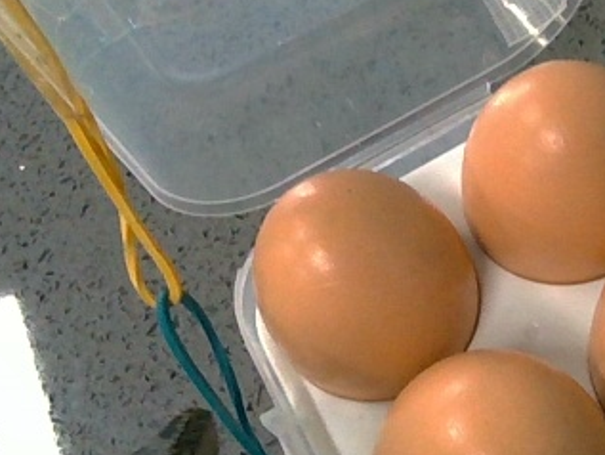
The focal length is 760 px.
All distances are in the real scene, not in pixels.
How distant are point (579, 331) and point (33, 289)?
6.23 inches

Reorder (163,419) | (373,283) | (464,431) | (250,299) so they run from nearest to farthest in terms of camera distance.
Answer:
1. (464,431)
2. (373,283)
3. (250,299)
4. (163,419)

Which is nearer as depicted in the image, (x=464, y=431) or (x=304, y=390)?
(x=464, y=431)

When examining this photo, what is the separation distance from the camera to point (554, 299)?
14.2 centimetres

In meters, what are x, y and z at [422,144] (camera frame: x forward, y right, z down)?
(0.165, 0.026, -0.018)

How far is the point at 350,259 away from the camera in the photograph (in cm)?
12.8

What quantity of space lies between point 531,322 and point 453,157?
0.041 meters

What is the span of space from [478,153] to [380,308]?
0.037m

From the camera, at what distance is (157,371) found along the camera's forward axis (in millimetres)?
201

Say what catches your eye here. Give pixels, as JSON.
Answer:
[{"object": "thin yellow band", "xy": [73, 115]}]

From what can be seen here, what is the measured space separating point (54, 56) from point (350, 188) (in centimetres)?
5.1

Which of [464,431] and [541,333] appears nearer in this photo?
[464,431]

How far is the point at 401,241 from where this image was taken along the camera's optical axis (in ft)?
0.430

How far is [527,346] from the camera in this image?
0.139 metres

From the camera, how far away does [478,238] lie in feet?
0.495

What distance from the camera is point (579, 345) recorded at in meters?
0.135

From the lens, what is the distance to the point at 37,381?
8.32 inches

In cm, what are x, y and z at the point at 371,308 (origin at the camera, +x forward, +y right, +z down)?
(12.8, 1.2, 1.4)
